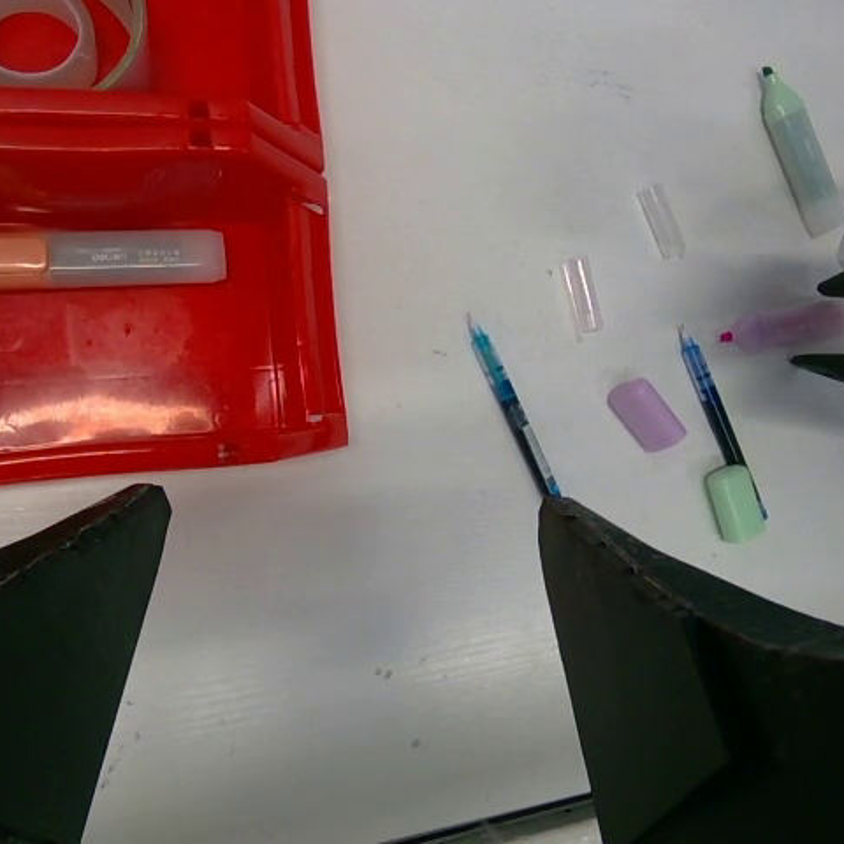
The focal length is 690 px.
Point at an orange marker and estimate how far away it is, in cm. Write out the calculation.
Location: (80, 259)
Opposite edges: (77, 232), (78, 286)
Span in the image = sqrt((78 - 77)^2 + (286 - 232)^2) = 54 px
Actual span ≈ 2.2 cm
Distance from the camera = focal length * actual span / span in the image = 690 * 2.2 / 54 = 28.1 cm
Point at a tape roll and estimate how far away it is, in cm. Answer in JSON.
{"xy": [27, 32], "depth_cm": 29.2}
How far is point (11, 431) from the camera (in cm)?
29.1
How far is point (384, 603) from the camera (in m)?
0.338
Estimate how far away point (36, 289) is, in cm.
28.8
